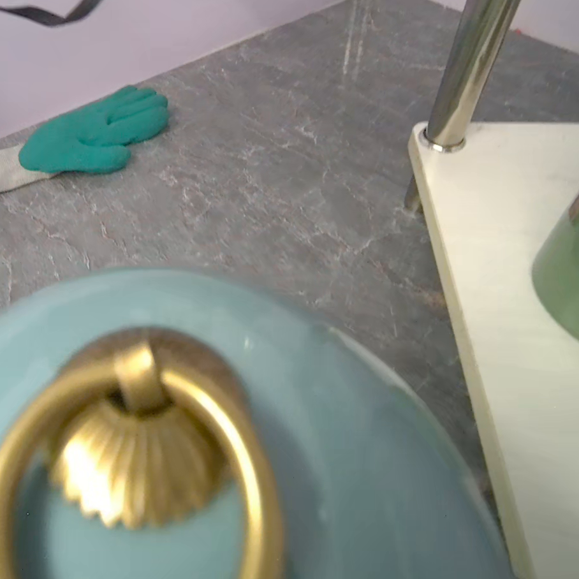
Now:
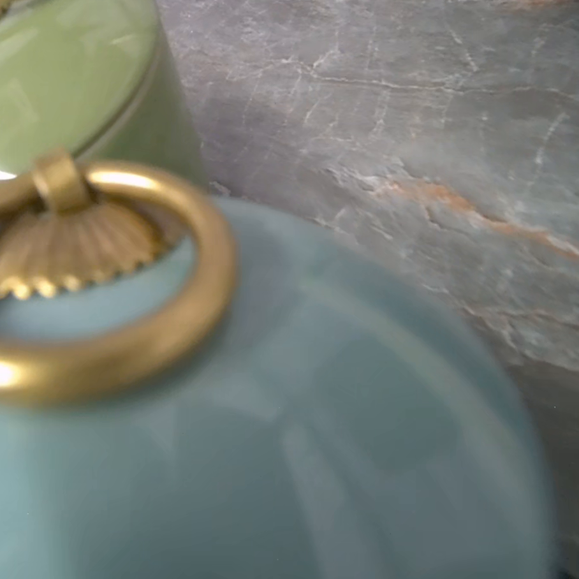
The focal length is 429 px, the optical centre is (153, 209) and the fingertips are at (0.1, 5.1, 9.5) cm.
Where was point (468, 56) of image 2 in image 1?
[394, 326]
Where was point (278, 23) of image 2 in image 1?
[300, 262]
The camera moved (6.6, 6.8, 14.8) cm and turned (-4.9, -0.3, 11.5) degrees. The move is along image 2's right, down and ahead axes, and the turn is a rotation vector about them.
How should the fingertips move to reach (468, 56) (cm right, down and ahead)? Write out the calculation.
In image 1: (394, 326)
Lens distortion: small, but non-square pixels can throw off triangulation
Estimated depth ≈ 15.8 cm
Right of the camera ≈ 11.6 cm
Down from the camera ≈ -5.2 cm
From the fingertips = (right, down, depth) − fingertips = (11.6, -5.2, 15.8) − (0.1, 5.1, 9.5) = (11.5, -10.3, 6.3) cm
Between the fingers? no
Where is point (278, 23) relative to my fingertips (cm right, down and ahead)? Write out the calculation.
In image 1: (300, 262)
Lens distortion: small, but non-square pixels can throw off triangulation
Estimated depth ≈ 20.3 cm
Right of the camera ≈ 5.9 cm
Down from the camera ≈ -8.2 cm
From the fingertips = (right, down, depth) − fingertips = (5.9, -8.2, 20.3) − (0.1, 5.1, 9.5) = (5.8, -13.3, 10.8) cm
Between the fingers? no
